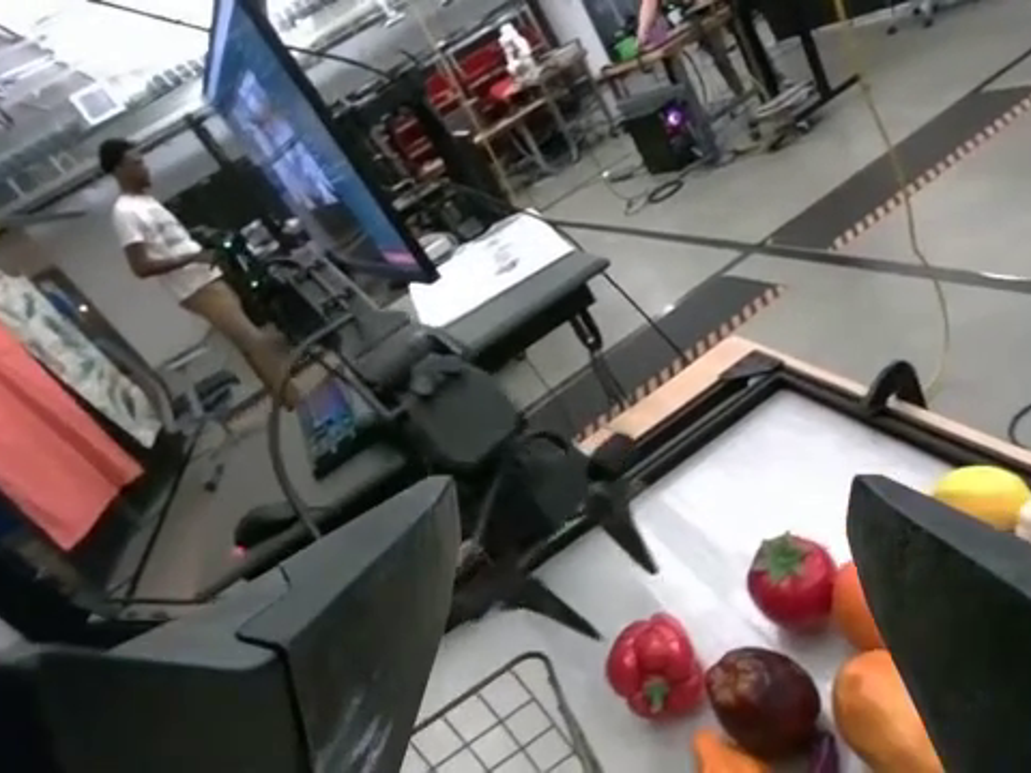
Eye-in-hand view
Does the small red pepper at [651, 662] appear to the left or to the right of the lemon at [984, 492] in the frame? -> left
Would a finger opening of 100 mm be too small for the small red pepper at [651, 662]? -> no
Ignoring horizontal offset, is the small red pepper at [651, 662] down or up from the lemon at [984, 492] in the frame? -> down
